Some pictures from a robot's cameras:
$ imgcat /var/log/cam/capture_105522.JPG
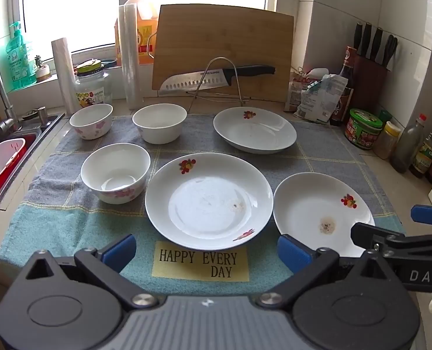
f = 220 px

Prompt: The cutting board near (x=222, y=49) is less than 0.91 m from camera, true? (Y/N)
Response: Y

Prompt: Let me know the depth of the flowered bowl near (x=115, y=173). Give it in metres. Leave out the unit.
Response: 0.344

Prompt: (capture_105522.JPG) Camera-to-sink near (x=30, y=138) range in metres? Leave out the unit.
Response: 0.456

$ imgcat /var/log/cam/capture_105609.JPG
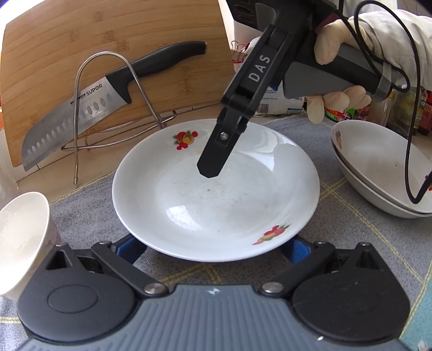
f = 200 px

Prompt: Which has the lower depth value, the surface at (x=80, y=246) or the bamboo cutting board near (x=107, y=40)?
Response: surface at (x=80, y=246)

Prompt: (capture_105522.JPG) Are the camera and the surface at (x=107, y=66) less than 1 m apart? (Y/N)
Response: Y

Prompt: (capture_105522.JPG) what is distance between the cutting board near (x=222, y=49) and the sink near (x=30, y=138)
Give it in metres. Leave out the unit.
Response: 0.595

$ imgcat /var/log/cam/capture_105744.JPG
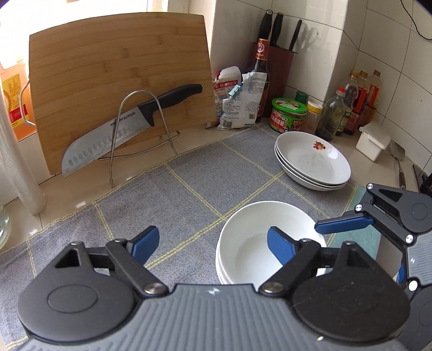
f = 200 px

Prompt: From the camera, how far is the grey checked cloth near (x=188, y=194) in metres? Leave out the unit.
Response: 0.336

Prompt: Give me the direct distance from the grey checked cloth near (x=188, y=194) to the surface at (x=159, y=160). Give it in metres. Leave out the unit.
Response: 0.111

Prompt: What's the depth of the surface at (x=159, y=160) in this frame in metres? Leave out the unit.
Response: 0.394

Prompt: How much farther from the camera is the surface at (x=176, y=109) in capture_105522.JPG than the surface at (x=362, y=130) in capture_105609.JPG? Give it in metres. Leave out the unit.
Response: 0.223

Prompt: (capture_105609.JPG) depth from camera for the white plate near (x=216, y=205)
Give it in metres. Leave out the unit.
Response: 0.174

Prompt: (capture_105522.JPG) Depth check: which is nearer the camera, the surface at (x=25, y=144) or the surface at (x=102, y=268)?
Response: surface at (x=102, y=268)

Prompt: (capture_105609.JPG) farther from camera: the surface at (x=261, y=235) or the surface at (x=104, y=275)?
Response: surface at (x=261, y=235)

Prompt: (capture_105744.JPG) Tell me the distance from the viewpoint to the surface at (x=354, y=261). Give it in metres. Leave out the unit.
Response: 0.076

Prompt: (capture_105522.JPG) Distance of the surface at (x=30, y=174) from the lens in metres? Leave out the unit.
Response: 0.352

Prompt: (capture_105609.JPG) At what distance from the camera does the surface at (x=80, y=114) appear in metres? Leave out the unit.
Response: 0.201

